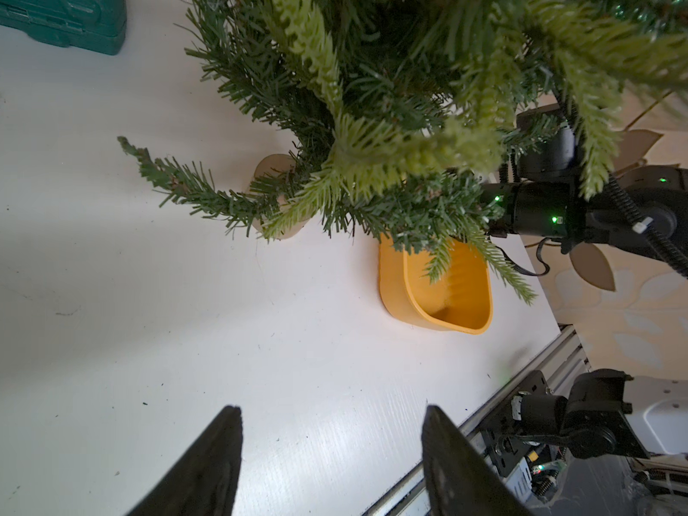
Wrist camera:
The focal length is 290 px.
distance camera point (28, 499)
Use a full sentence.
The range from the camera to point (28, 499) is 18.1 centimeters.
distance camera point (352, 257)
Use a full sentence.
The distance between the lens and point (352, 257) is 38.2 centimeters.
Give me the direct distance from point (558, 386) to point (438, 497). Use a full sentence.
A string stretched from point (558, 386) to point (438, 497) would measure 62.6 centimeters.
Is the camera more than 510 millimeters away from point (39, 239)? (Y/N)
N
